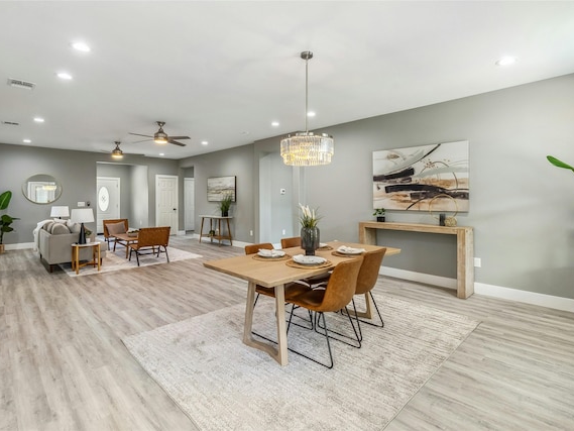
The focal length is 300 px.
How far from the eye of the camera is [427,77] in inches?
129

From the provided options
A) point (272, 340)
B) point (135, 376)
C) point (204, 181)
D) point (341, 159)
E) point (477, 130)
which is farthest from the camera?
point (204, 181)

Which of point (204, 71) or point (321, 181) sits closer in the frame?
point (204, 71)

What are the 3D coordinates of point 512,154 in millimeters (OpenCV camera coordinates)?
(2753, -737, 3587)

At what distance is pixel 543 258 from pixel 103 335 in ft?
15.6

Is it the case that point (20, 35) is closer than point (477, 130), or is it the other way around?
point (20, 35)

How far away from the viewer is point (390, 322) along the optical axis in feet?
10.1

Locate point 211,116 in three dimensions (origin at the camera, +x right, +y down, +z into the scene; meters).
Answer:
(-1.24, -1.63, 5.00)

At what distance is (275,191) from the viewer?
7554 mm

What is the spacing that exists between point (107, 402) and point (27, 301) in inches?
113

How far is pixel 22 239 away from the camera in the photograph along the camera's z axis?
7.84 m

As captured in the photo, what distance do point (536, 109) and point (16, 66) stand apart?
18.3 ft

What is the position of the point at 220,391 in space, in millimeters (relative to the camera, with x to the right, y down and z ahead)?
(-441, 1171, 2026)

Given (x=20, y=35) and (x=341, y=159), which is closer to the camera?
(x=20, y=35)

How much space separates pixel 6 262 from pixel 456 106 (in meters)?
8.55

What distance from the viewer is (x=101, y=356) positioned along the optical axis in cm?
250

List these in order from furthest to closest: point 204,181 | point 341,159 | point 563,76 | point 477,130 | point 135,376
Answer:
point 204,181 > point 341,159 > point 477,130 > point 563,76 > point 135,376

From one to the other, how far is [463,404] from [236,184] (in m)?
6.92

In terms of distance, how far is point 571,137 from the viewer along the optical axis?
3.22 m

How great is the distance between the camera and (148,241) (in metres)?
5.88

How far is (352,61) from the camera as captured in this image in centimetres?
292

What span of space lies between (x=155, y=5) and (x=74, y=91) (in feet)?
7.83

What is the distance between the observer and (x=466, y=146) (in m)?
3.94
